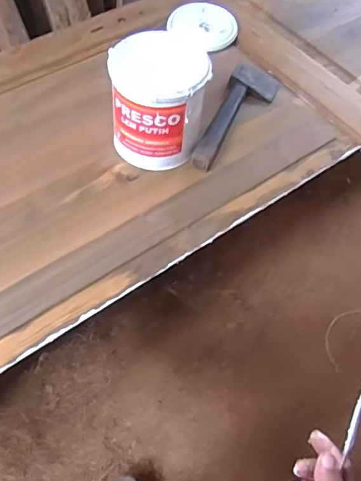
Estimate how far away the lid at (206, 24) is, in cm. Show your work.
Edge pixels: (173, 10), (234, 42)
Physical size ≈ 17.4 cm
Size in the image = √((234 - 173)² + (42 - 10)²) = 69 px
Focal length ≈ 480 px
Distance = focal length × physical size / size in the image = 480 × 17.4 / 69 = 121.0 cm
